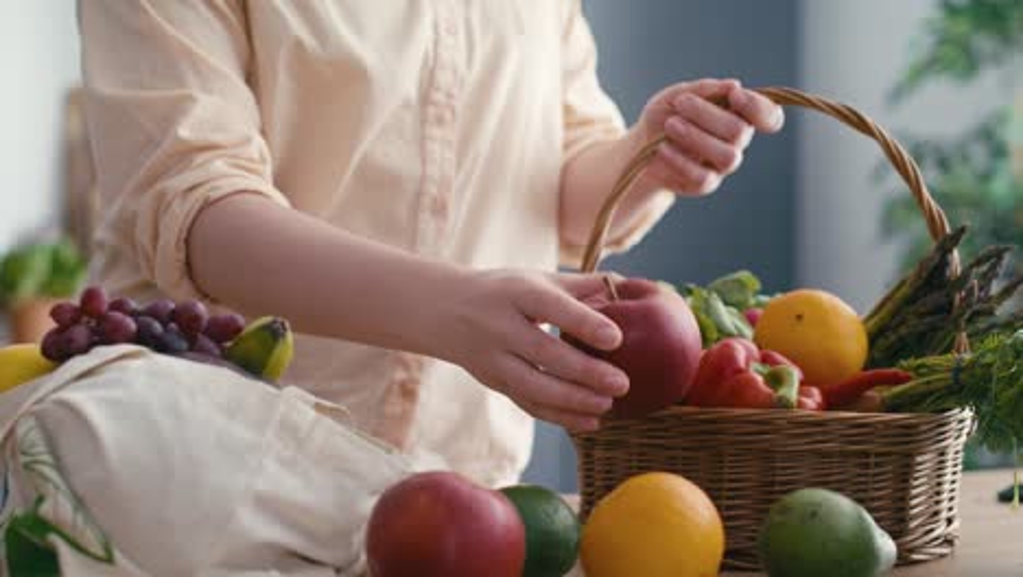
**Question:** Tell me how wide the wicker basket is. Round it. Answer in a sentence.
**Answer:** The breadth of the wicker basket is about 0.3 metres.

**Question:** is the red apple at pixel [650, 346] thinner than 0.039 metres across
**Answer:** No.

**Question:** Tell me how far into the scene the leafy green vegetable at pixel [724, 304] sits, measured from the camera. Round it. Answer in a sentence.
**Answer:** From where the picture was taken, the leafy green vegetable at pixel [724, 304] is about 1.9 metres away.

